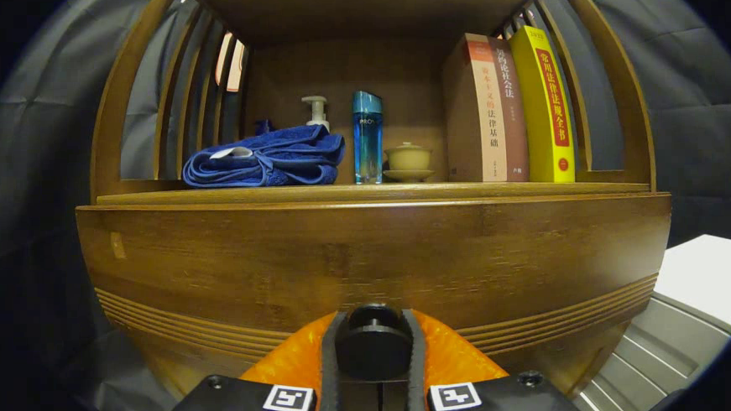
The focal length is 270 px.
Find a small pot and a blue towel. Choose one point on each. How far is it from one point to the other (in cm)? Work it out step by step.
Small pot: at (409, 157), depth: about 45.4 cm
Blue towel: at (293, 155), depth: about 29.1 cm
Offset across the image: about 15.4 cm
Depth offset = 45.4 - 29.1 = 16.3 cm
Distance = sqrt(offset across the image^2 + depth offset^2) = sqrt(15.4^2 + 16.3^2) = 22.4 cm
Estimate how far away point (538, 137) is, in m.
0.331
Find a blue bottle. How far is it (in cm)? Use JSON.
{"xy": [364, 101], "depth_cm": 46.5}
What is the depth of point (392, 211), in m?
0.171
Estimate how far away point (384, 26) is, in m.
0.475
